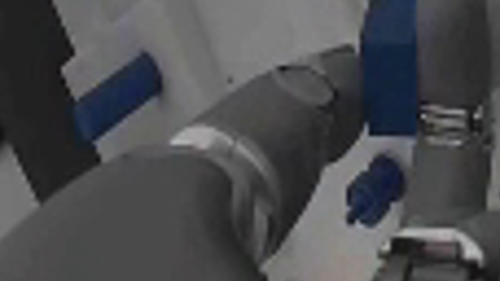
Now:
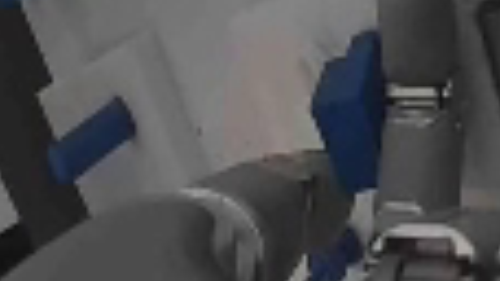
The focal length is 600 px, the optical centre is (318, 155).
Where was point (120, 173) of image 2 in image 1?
[143, 129]
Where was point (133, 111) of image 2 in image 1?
[160, 66]
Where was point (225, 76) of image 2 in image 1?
[257, 12]
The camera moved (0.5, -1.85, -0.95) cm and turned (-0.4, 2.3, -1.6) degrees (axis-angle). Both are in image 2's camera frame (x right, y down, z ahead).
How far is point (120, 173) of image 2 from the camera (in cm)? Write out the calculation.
In image 1: (143, 129)
Lens distortion: too large to triangulate
Depth by eye ≈ 28.2 cm
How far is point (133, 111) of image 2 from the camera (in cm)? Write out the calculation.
In image 1: (160, 66)
Lens distortion: too large to triangulate
Depth by eye ≈ 24.6 cm
